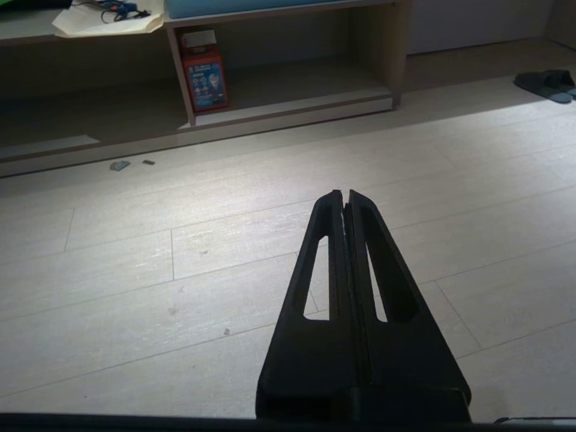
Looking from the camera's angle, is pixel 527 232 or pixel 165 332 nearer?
pixel 165 332

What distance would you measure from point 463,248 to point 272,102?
90.9 cm

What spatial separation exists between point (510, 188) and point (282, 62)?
1147 millimetres

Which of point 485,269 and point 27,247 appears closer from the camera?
point 485,269

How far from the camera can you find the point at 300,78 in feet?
5.486

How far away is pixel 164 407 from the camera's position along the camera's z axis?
2.453 ft

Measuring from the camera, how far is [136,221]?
3.797 feet

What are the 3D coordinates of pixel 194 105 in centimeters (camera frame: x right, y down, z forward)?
(-34.1, -40.8, 146.8)

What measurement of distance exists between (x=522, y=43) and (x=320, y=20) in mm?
1167

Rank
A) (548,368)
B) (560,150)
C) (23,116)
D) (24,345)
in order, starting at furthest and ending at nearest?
(23,116)
(560,150)
(24,345)
(548,368)

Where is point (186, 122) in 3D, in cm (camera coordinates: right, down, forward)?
(-36.2, -34.2, 144.1)

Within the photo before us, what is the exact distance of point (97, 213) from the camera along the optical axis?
1.196m

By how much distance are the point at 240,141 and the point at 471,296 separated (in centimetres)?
95.3

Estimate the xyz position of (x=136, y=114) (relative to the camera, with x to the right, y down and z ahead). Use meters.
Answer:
(-0.563, -0.379, 1.495)

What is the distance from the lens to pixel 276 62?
1820 millimetres

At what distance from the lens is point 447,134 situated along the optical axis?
1.426 meters

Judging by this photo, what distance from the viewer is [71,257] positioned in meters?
1.065

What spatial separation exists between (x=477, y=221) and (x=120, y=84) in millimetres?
1518

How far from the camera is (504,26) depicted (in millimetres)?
2028

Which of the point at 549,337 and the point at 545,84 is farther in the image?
the point at 545,84

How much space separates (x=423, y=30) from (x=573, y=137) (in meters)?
0.942

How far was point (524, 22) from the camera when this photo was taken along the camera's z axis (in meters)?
2.039

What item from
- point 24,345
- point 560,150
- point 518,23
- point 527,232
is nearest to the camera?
point 24,345
